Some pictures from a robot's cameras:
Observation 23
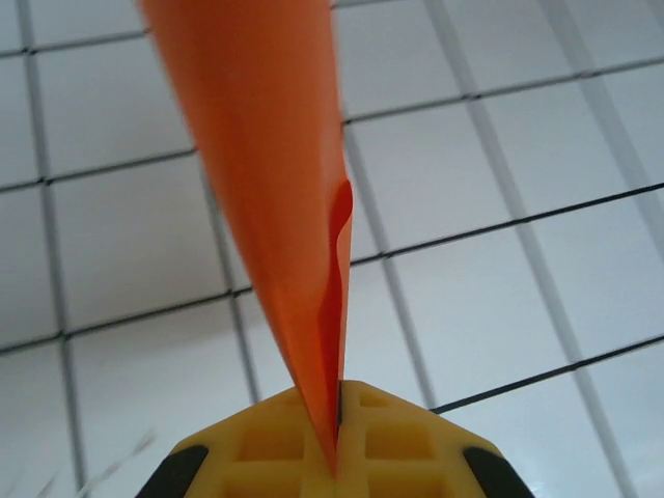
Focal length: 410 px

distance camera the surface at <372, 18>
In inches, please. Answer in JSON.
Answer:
{"answer_in": 12.4}
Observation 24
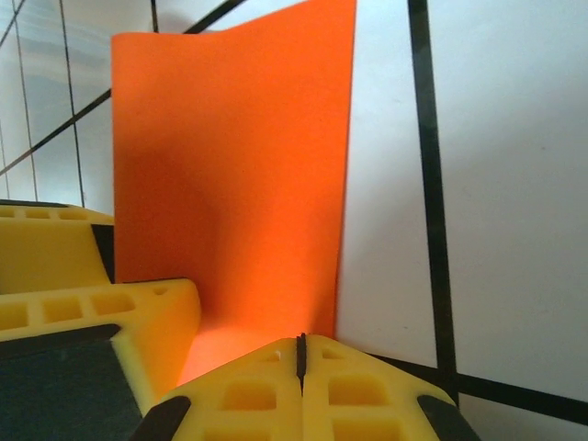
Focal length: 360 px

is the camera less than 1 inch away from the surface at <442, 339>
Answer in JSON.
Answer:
{"answer": false}
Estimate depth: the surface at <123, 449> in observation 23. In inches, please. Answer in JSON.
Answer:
{"answer_in": 8.9}
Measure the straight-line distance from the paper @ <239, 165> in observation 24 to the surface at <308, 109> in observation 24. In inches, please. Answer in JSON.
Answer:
{"answer_in": 1.1}
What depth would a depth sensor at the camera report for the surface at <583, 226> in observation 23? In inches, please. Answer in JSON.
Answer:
{"answer_in": 11.3}
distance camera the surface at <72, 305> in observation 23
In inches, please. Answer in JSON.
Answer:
{"answer_in": 9.6}
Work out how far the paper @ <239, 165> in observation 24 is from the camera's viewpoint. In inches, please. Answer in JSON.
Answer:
{"answer_in": 4.2}
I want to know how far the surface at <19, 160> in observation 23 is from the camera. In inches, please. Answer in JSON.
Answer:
{"answer_in": 10.3}
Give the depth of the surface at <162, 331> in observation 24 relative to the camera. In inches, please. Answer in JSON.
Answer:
{"answer_in": 3.8}
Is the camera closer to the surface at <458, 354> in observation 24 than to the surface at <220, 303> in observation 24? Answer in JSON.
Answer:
{"answer": true}
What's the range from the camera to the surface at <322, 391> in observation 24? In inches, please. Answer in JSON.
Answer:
{"answer_in": 2.6}
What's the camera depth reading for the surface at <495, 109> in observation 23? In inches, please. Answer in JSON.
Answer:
{"answer_in": 12.0}
